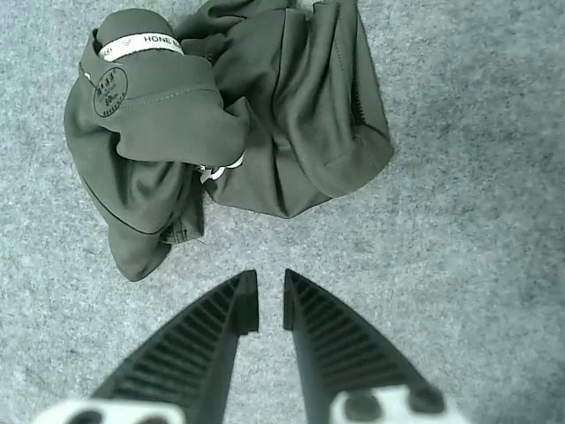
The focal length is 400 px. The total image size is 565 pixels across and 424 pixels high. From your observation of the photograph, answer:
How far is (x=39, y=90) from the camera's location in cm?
23.3

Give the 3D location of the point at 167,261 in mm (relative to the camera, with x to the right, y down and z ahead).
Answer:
(-63, 31, 237)

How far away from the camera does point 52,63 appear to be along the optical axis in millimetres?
229

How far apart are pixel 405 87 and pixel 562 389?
0.616ft

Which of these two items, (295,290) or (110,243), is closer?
(295,290)

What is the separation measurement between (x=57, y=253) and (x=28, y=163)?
5.7 centimetres

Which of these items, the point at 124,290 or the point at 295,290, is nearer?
the point at 295,290

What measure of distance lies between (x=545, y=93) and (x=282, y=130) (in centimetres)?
13.2

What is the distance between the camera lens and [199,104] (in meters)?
0.171

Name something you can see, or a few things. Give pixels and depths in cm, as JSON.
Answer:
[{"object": "crumpled dark green shirt", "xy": [265, 124], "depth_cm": 20.5}]

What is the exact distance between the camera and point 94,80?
0.616 feet

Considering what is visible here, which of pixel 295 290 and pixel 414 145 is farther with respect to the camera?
pixel 414 145

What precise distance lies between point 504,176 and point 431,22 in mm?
85

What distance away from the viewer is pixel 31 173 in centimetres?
24.3

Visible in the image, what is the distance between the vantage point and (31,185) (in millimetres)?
244

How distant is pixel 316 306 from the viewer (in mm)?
116

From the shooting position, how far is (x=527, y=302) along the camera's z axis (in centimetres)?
21.5

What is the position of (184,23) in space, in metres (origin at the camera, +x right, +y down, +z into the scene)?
(-0.047, -0.097, 0.212)
